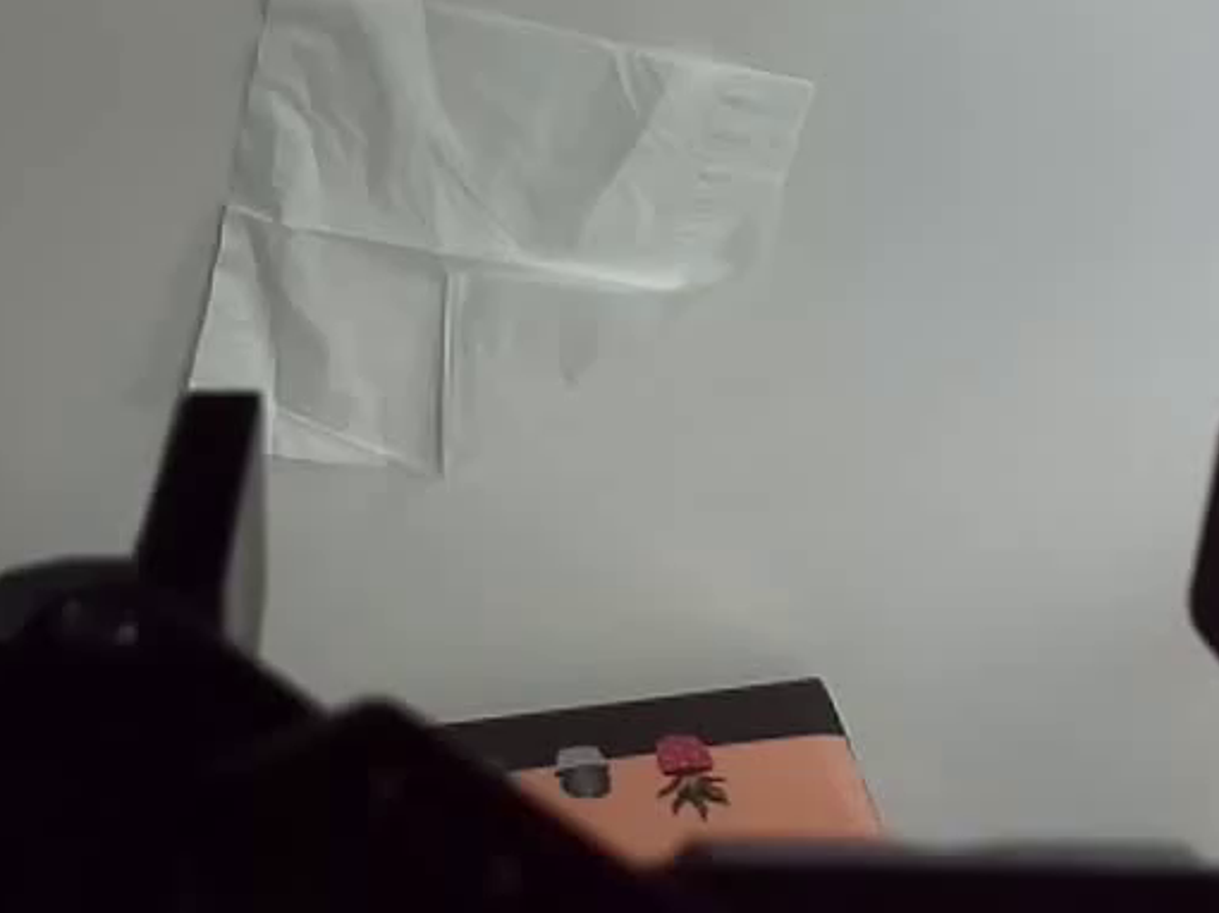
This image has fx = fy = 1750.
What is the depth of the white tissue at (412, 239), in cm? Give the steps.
Actual span ≈ 19.2 cm
Endpoints: (229, 200), (689, 300)
Apparent span = sqrt((689 - 229)^2 + (300 - 200)^2) = 471 px
Depth = focal length * actual span / apparent span = 1750 * 19.2 / 471 = 71.3 cm
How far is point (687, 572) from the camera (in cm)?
78.6
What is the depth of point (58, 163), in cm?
67.3
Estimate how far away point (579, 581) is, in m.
0.784
